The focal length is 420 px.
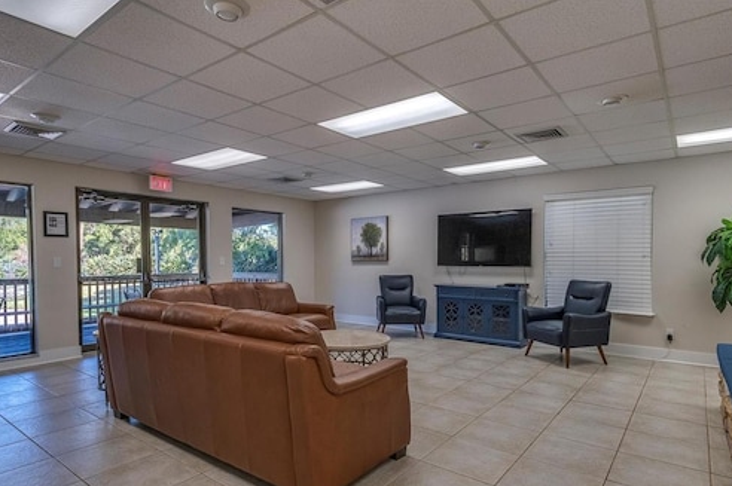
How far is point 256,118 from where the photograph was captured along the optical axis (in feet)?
12.0

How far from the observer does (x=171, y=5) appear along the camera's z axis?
81.0 inches

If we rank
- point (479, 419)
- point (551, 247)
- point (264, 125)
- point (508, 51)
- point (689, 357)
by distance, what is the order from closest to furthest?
point (508, 51) < point (479, 419) < point (264, 125) < point (689, 357) < point (551, 247)

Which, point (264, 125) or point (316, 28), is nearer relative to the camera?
point (316, 28)

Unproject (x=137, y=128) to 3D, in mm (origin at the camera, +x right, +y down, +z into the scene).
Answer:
(-2129, -1056, 3906)

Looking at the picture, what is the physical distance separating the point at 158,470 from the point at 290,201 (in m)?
6.28

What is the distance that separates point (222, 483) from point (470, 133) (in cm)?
359

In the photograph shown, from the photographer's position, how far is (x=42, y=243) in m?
4.98

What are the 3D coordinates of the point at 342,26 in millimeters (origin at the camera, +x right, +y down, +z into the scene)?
(-127, -1130, 2282)

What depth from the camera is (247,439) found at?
2187 millimetres

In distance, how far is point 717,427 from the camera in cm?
313

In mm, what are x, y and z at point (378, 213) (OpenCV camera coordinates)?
(216, -530, 7884)

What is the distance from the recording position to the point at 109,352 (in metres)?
3.14

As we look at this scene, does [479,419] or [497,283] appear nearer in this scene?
[479,419]

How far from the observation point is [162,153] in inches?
190

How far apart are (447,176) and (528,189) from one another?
1195 mm

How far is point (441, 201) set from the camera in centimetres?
713

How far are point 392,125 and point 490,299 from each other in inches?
127

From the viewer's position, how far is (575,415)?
335 centimetres

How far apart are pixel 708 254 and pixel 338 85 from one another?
4.29 m

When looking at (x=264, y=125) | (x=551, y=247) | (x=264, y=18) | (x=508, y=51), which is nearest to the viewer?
(x=264, y=18)

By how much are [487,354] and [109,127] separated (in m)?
4.91

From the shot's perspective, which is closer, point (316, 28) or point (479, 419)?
point (316, 28)
